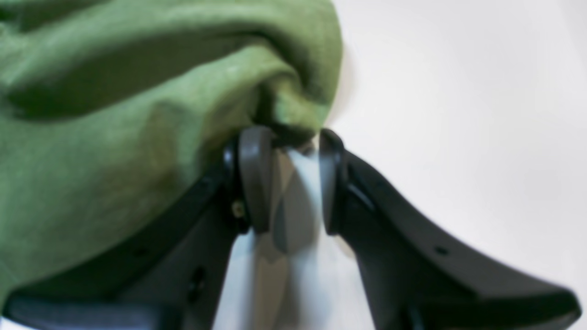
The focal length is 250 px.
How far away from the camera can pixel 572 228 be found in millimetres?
113

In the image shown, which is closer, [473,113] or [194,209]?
[194,209]

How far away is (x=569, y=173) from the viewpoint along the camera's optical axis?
12.0cm

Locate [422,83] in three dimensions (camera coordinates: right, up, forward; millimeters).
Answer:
(63, 41, 124)

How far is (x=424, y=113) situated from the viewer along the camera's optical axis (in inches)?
4.77

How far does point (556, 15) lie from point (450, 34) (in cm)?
6.9

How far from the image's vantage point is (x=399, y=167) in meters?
0.12

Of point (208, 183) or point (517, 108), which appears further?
point (517, 108)

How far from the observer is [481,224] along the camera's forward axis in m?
0.12

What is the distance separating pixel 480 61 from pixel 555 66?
0.139ft

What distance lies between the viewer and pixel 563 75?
0.13 meters

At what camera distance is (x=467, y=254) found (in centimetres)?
5.3

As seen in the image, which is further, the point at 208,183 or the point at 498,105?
the point at 498,105

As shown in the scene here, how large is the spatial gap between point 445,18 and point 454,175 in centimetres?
8.5

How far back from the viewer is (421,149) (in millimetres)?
119

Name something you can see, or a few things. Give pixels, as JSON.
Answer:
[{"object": "t-shirt", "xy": [114, 138]}]

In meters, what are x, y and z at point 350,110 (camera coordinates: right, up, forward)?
(0.027, 0.027, 0.122)

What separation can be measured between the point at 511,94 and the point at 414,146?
0.193 ft
